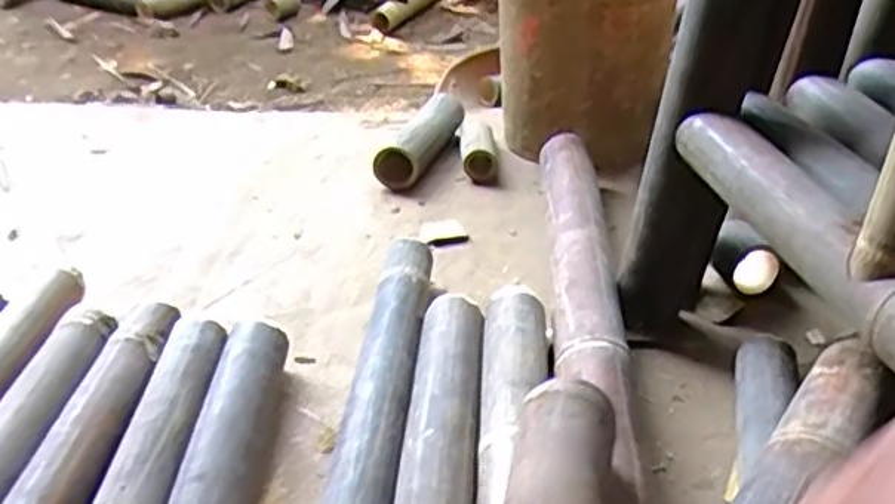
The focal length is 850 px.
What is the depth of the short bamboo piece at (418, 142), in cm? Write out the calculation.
Endpoints: (460, 101), (381, 183)
Real span ≈ 18.3 cm
Apparent span = sqrt((460 - 381)^2 + (183 - 101)^2) = 114 px
Distance = focal length * real span / apparent span = 850 * 18.3 / 114 = 136.4 cm
